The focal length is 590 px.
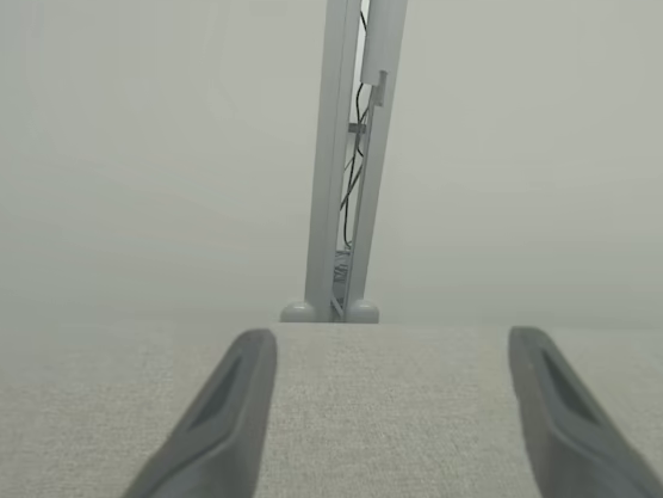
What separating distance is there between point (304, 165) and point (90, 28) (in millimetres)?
224

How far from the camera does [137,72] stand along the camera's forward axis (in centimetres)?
55.7

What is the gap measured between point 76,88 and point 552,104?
1.537 ft

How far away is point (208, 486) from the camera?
2.86 inches

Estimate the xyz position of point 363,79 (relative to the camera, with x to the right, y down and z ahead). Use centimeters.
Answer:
(3.2, -17.0, 60.0)

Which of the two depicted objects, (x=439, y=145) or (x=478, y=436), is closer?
(x=478, y=436)

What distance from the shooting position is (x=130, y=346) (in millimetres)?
354

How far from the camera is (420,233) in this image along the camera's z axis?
2.209ft

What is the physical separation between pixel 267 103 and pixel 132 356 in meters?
0.319

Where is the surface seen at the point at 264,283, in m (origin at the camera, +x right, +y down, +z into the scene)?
(-0.074, 0.040, 0.665)

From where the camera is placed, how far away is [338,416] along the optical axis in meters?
0.296

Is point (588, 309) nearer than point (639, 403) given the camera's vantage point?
No

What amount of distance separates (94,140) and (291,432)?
403 mm

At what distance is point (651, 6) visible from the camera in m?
0.579

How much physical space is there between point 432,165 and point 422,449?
41.6 centimetres

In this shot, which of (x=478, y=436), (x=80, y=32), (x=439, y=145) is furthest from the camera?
(x=439, y=145)

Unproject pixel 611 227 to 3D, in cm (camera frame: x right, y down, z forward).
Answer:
(33.7, -2.5, 68.2)

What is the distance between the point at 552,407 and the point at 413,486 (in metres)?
0.187

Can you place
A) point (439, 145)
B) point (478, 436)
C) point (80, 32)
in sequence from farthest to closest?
point (439, 145)
point (80, 32)
point (478, 436)

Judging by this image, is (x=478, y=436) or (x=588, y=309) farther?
(x=588, y=309)

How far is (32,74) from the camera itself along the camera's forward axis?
54.7cm

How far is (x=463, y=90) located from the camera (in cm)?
60.9

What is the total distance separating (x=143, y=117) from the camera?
0.575 meters
